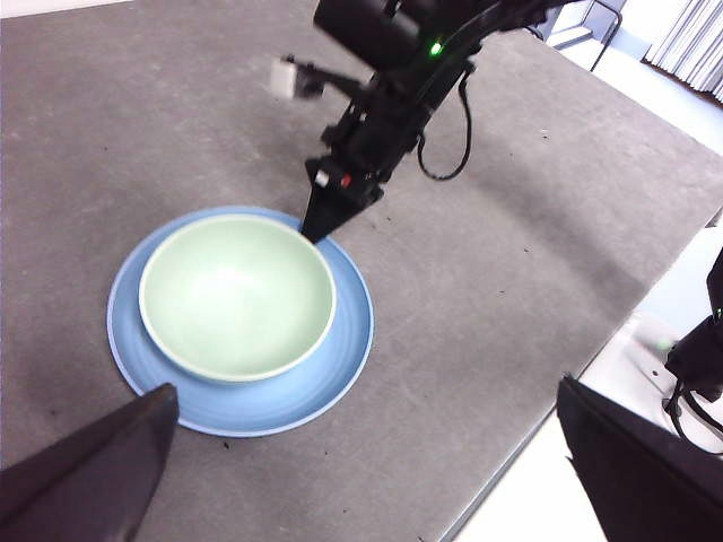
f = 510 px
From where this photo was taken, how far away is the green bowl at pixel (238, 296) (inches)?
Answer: ~17.7 in
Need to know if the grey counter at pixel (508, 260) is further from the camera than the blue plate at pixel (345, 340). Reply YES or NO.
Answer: YES
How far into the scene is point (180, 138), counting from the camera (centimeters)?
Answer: ~58.2 cm
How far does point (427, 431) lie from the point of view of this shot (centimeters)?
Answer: ~42.4 cm
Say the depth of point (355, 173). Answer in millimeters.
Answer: ~434 mm
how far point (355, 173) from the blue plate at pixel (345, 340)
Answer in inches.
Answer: ~5.7 in
